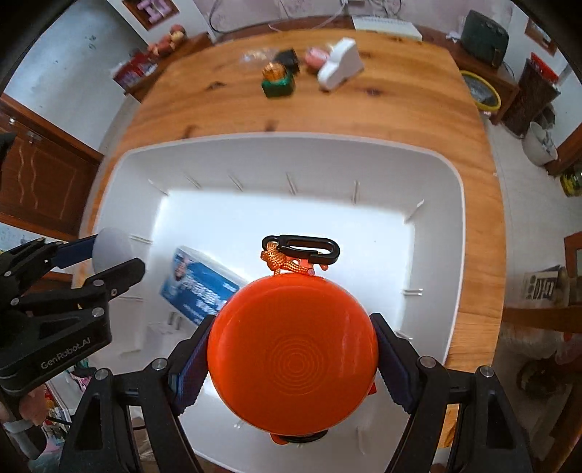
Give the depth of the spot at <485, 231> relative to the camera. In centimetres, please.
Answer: Its depth is about 16.9 centimetres.
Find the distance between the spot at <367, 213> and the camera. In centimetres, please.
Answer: I'd say 19.6 centimetres.
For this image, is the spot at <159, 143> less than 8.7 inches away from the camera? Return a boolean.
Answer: false
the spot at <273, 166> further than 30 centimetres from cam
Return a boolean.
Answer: false
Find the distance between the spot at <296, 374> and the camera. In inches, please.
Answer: I'd estimate 3.1 inches.
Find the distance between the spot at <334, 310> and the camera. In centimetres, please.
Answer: About 8.4 centimetres.
